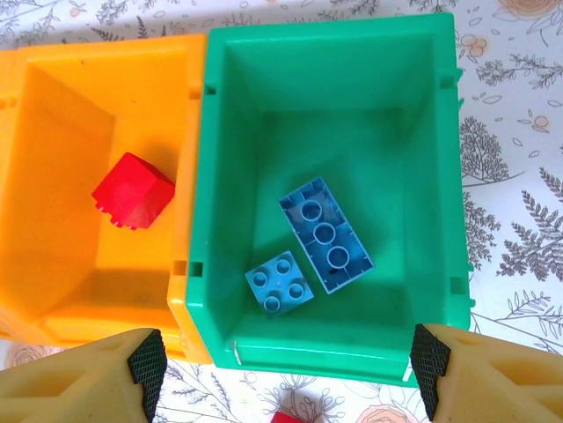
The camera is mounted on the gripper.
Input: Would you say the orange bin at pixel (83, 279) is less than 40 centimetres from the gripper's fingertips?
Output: yes
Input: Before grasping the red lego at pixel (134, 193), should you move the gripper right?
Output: no
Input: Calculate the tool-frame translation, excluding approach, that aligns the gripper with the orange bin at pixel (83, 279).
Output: left: 14.4 centimetres / down: 7.6 centimetres
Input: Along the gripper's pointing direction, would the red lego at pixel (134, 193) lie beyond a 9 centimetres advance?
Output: yes
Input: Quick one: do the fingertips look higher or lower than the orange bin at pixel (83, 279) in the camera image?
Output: lower
